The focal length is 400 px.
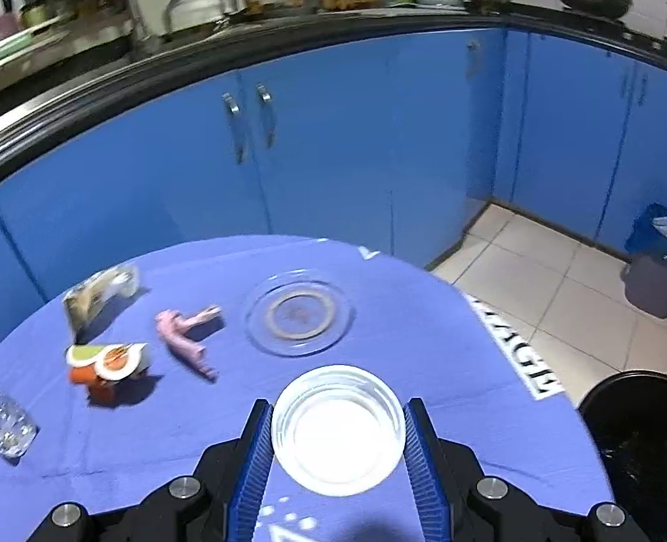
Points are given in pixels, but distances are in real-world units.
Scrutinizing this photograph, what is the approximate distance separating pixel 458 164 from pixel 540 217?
20.76 inches

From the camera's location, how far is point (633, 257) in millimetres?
1143

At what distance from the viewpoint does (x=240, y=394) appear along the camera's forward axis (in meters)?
0.269

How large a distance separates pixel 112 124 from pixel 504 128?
4.374 ft

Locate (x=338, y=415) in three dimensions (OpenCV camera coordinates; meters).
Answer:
(0.001, 0.044, 0.119)

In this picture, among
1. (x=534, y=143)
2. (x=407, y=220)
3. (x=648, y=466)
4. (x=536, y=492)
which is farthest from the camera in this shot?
(x=534, y=143)

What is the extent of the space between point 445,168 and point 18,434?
43.91 inches

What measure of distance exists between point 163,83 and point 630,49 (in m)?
1.261

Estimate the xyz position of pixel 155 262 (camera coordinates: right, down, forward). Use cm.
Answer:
(-19.2, -1.3, 40.8)

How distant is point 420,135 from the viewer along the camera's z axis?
938 mm

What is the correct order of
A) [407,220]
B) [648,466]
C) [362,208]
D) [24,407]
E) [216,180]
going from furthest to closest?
[407,220], [362,208], [216,180], [648,466], [24,407]

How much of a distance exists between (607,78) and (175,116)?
123.8 cm

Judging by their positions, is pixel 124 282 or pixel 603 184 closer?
pixel 124 282

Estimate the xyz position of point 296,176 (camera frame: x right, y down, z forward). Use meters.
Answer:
(-0.064, -0.166, 0.694)

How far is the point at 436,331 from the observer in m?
0.300

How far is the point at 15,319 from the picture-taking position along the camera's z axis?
0.389m

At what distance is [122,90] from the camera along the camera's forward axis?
41.1 cm

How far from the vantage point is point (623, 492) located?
1.244 ft

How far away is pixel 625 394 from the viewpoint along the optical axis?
32.9cm

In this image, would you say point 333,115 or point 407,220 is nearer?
point 333,115

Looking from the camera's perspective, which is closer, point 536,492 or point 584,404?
point 536,492

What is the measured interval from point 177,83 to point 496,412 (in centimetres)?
50.9

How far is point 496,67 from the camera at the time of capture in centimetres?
114.1
